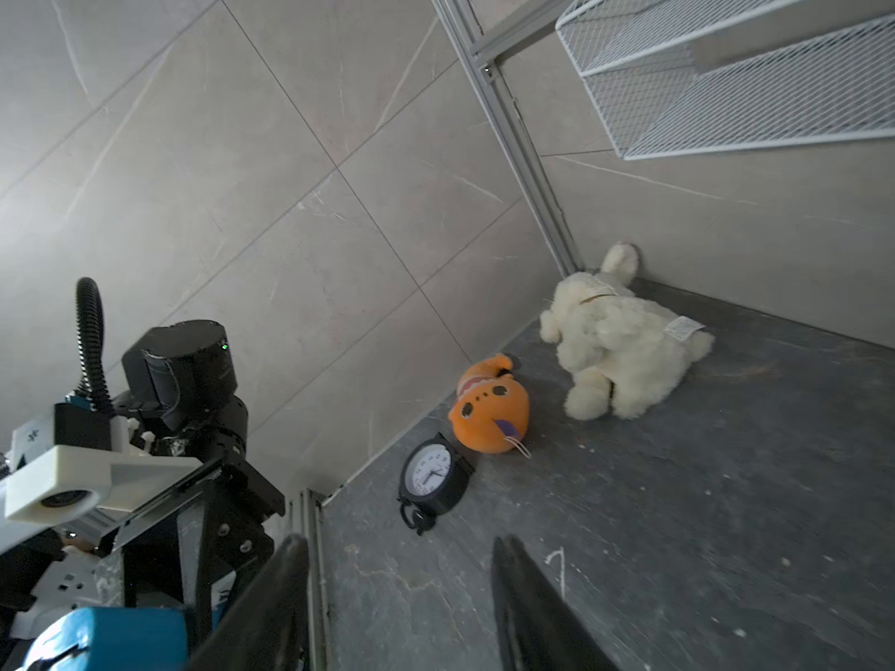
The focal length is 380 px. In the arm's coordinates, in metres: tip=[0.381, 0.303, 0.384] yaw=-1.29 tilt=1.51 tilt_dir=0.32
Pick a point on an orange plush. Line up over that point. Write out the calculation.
Orange plush: at (489, 413)
Going straight down, the gripper lands: below the image
Gap right in the image ~ -0.042 m
Gap up in the image ~ 0.339 m
Image right, in the arm's axes = (cos(yaw), sin(yaw)) = (cos(-1.29), sin(-1.29)) = (0.277, -0.961)
Image up, in the arm's axes = (-sin(yaw), cos(yaw)) = (0.961, 0.277)
Move = gap right * image right + gap up * image up = -0.042 * (0.277, -0.961) + 0.339 * (0.961, 0.277) = (0.314, 0.134) m
Target = tip + move = (0.381, 0.303) + (0.314, 0.134) = (0.695, 0.437) m
Length of the move = sqrt(0.314**2 + 0.134**2) = 0.341 m
Already lined up (within 0.02 m)? 0.341 >= 0.02, so no
